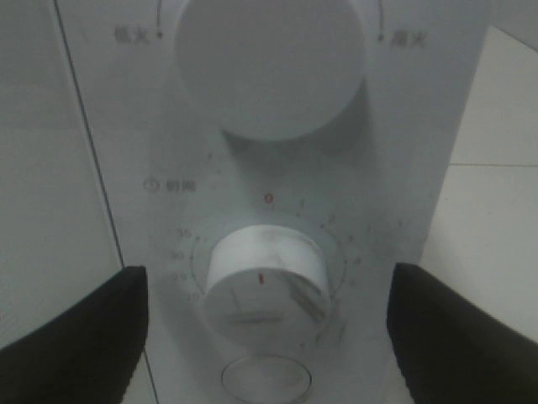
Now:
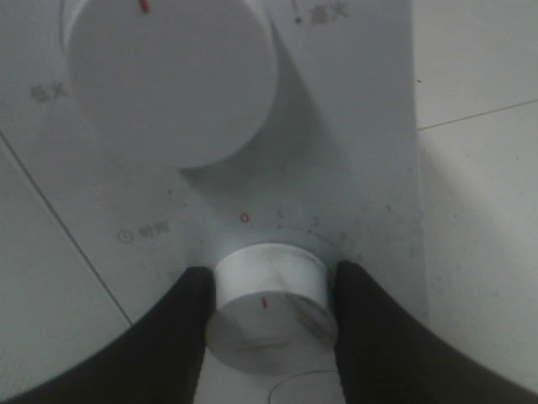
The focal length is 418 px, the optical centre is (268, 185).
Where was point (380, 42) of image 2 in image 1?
[446, 76]
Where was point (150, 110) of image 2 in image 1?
[234, 80]
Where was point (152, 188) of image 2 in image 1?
[194, 148]
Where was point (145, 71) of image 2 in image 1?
[244, 45]
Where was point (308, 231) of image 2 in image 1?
[321, 226]
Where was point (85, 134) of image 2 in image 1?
[150, 81]
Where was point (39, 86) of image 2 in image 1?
[124, 24]
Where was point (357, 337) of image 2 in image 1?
on the gripper
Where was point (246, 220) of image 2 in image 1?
[269, 200]
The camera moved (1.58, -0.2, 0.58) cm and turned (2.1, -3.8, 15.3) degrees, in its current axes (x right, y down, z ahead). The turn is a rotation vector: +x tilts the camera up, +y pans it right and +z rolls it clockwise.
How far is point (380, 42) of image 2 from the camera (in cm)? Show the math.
Match in image 1: (446, 76)
Lens distortion: small
With the camera's turn undone = (446, 76) rotated by (-2.1, 3.8, -15.3) degrees = (443, 42)
Parallax in x = 443 − 380 = 63 px
Pixels from centre = 443 − 268 = 175 px
Depth = (focal length × move right − pixels from centre × move ahead) ÷ parallax = (418 × 1.58 − 175 × 0.58) ÷ 63 = (660.44 − 101.5) ÷ 63 = 558.94 ÷ 63 = 8.9 cm
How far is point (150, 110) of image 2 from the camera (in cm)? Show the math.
Match in image 1: (234, 80)
Lens distortion: small
With the camera's turn undone = (234, 80) rotated by (-2.1, 3.8, -15.3) degrees = (238, 105)
Parallax in x = 238 − 150 = 88 px
Pixels from centre = 238 − 268 = -30 px
Depth = (focal length × move right − pixels from centre × move ahead) ÷ parallax = (418 × 1.58 − (-30) × 0.58) ÷ 88 = (660.44 − (-17.4)) ÷ 88 = 677.84 ÷ 88 = 7.7 cm
